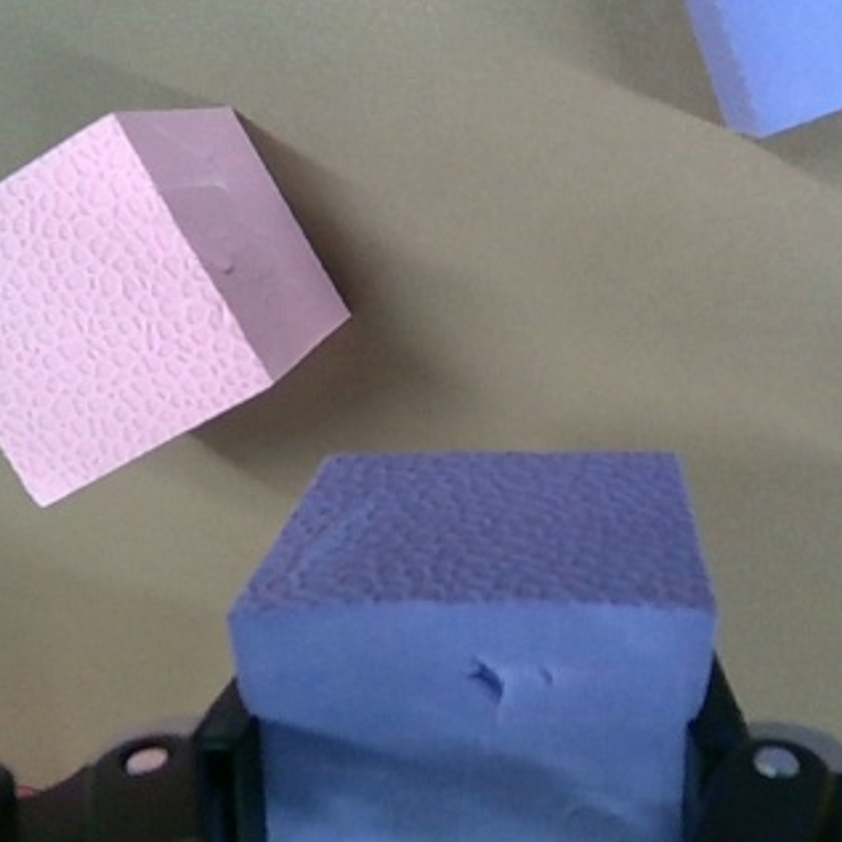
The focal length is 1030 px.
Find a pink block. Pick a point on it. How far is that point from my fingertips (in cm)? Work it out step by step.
Where the fingertips would meet: at (488, 703), depth ≈ 16.4 cm
Pink block: at (134, 282), depth ≈ 20.1 cm
Forward = object depth - fingertip depth = 20.1 - 16.4 = 3.7 cm
Right of the fingertips ≈ -7.2 cm
Down from the fingertips ≈ -6.8 cm
Distance = √(forward² + right² + down²) = √(3.7² + (-7.2)² + (-6.8)²) = 10.6 cm
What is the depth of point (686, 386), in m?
0.26
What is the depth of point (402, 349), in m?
0.27
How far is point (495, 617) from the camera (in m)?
0.12
